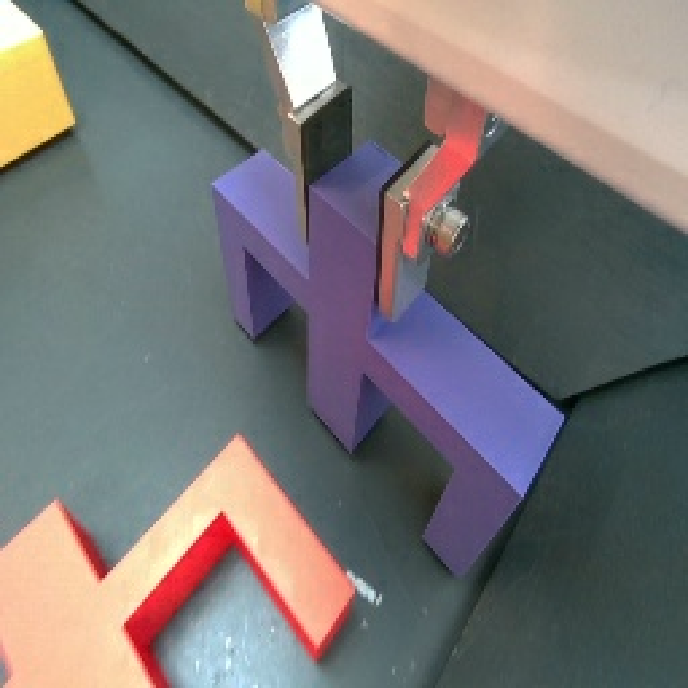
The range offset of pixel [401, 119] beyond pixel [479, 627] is 87 mm.
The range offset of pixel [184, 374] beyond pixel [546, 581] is 62 mm.
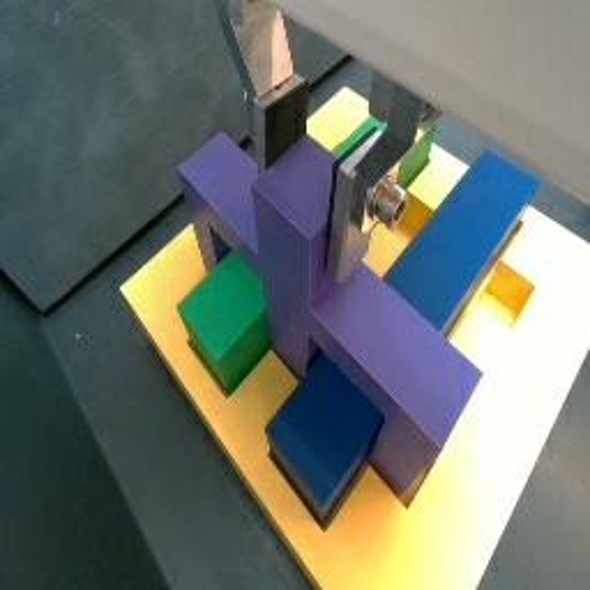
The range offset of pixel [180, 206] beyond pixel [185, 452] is 104 mm.
